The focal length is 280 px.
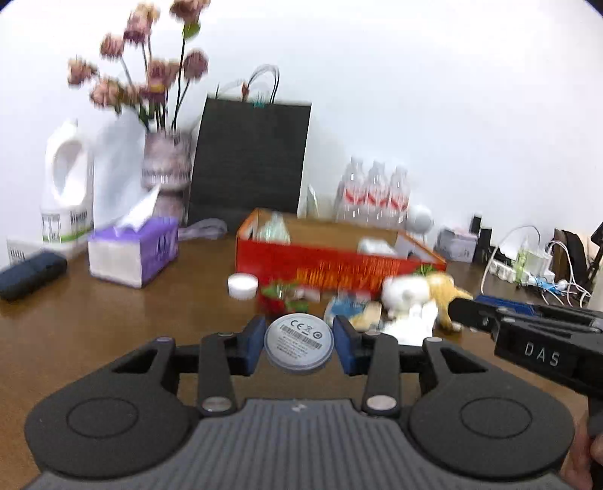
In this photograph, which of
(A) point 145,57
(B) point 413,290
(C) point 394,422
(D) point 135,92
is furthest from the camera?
(A) point 145,57

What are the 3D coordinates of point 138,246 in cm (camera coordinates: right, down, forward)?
(-20.4, -0.7, 31.4)

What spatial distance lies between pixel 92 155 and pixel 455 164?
90.0 centimetres

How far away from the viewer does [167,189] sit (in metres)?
0.592

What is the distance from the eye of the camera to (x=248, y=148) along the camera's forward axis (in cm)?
58.1

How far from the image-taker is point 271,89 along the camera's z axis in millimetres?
628

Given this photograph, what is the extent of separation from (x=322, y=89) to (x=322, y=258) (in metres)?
0.509

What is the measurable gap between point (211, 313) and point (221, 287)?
6.9 centimetres

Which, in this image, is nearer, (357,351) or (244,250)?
(357,351)

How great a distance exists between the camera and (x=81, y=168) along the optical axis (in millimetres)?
362

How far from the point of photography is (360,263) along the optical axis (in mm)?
384

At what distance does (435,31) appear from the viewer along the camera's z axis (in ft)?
1.929

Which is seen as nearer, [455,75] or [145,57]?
[145,57]

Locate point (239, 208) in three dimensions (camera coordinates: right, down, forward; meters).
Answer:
(-0.136, -0.097, 0.611)

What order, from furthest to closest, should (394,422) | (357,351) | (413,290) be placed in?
(413,290), (357,351), (394,422)

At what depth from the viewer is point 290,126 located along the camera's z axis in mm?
575

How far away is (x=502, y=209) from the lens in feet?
2.500

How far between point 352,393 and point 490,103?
0.935 m

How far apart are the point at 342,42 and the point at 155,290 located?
742mm

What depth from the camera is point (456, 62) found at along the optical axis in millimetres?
620

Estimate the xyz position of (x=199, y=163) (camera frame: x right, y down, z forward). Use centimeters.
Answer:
(-22.4, -19.7, 57.5)

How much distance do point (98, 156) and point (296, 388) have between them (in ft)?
2.791

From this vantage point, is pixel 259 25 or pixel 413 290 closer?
pixel 413 290
